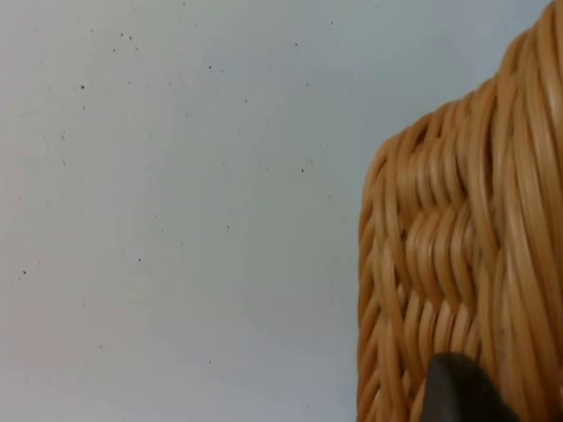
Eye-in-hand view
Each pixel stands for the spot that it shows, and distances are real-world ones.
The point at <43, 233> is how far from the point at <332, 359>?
0.176 m
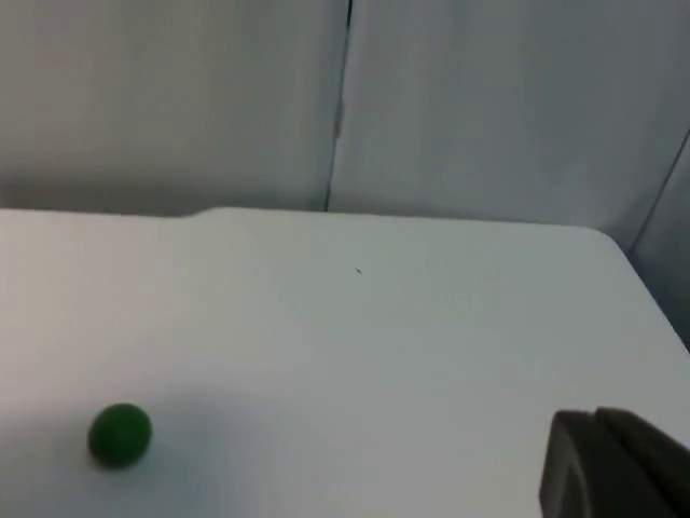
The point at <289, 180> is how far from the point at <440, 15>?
0.250 m
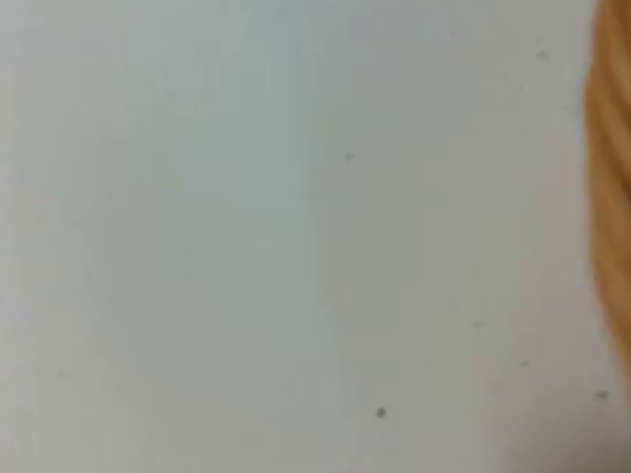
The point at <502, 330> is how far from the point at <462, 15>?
0.056 m
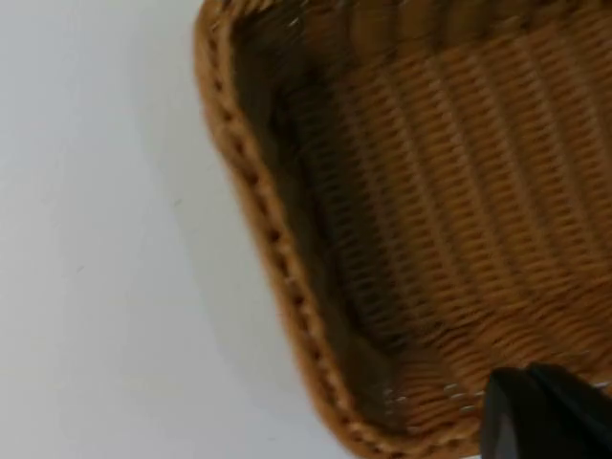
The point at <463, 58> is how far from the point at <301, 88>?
0.080 m
